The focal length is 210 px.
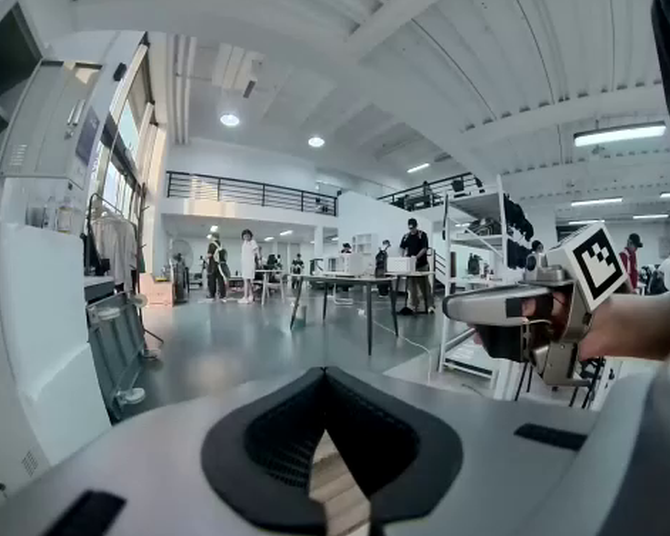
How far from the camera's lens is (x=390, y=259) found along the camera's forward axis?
3.682 metres

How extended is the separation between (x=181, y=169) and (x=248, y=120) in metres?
2.266

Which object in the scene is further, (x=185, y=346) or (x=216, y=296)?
(x=216, y=296)

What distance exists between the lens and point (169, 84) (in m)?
2.715

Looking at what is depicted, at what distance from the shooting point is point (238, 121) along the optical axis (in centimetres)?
468.0

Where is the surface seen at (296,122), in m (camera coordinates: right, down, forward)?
(-0.959, -3.831, 4.941)

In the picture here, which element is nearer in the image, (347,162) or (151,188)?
(151,188)

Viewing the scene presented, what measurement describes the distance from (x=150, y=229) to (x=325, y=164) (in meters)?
5.298

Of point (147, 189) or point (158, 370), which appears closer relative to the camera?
point (158, 370)

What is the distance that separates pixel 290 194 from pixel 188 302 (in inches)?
161.22

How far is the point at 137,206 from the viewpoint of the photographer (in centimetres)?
323.5

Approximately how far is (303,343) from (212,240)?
4.157 meters

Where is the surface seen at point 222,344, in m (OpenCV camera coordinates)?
(-1.253, 0.877, 2.156)

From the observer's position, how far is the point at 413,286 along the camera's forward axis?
3.873m

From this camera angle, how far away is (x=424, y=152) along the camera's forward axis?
6.007m

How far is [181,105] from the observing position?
11.164ft

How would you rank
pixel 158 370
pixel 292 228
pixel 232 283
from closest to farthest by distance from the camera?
pixel 158 370
pixel 232 283
pixel 292 228

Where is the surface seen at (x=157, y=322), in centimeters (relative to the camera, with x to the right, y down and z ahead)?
(-265.4, 83.5, 257.8)

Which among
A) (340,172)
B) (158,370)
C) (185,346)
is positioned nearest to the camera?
(158,370)

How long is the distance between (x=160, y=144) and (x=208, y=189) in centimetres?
172.3

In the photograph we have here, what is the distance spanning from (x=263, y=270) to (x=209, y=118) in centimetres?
435.8

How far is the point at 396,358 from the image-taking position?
6.815 ft

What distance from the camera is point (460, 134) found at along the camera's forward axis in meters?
2.132
